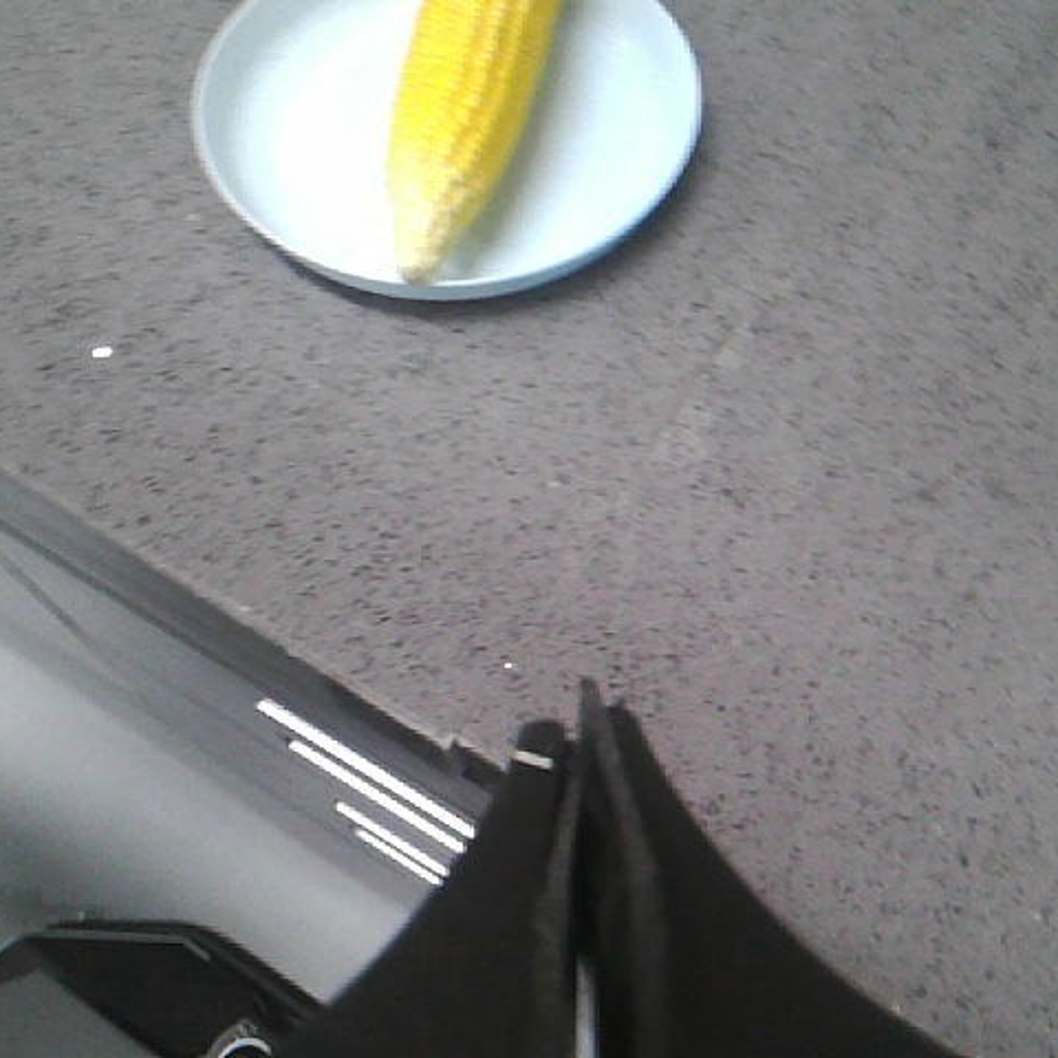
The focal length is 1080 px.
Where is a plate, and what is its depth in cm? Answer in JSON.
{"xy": [618, 153], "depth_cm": 41.1}
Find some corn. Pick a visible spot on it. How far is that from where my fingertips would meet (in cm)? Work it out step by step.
Where the fingertips would meet: pixel (591, 801), depth ≈ 11.7 cm
Corn: pixel (461, 111), depth ≈ 36.1 cm
Forward = object depth - fingertip depth = 36.1 - 11.7 = 24.4 cm
Right of the fingertips ≈ -3.7 cm
Down from the fingertips ≈ -16.2 cm
Distance = sqrt(forward^2 + right^2 + down^2) = sqrt(24.4^2 + (-3.7)^2 + (-16.2)^2) = 29.5 cm
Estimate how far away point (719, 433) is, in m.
0.359
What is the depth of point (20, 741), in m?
1.155
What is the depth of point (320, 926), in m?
1.076
